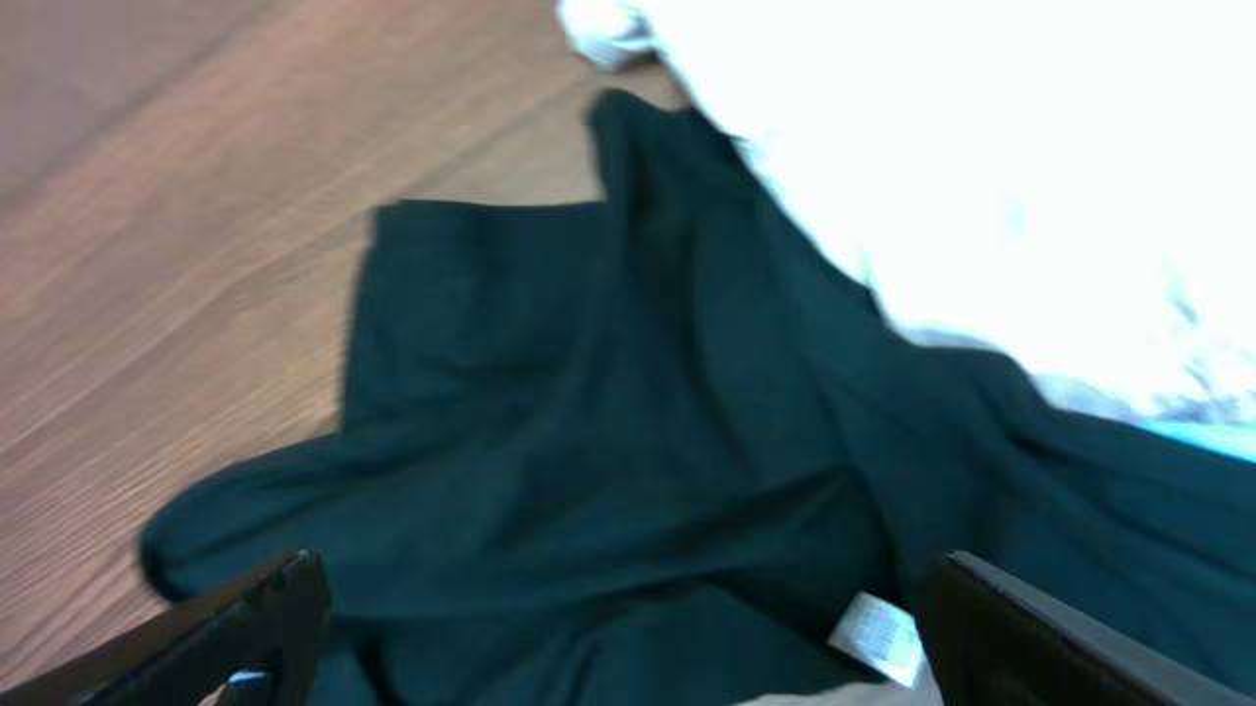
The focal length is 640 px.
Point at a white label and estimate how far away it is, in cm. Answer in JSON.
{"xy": [874, 636], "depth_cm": 25.7}
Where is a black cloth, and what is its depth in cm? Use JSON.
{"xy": [652, 453], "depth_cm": 29.3}
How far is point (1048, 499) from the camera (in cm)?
20.3
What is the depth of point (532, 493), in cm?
30.2
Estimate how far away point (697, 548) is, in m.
0.278
